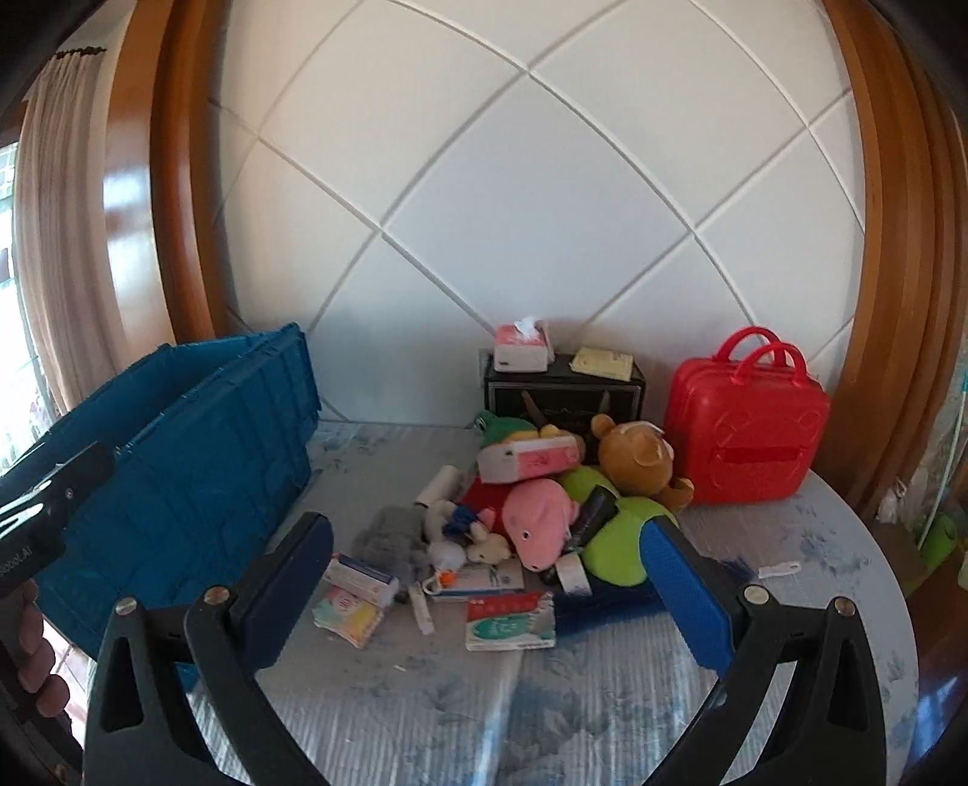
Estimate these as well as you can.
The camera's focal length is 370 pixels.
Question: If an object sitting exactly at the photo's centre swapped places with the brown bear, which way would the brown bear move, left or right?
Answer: Left.

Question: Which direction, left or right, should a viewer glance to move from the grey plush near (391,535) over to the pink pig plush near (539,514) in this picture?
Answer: Right.

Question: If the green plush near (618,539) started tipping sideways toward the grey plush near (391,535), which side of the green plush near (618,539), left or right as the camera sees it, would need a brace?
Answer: Left.

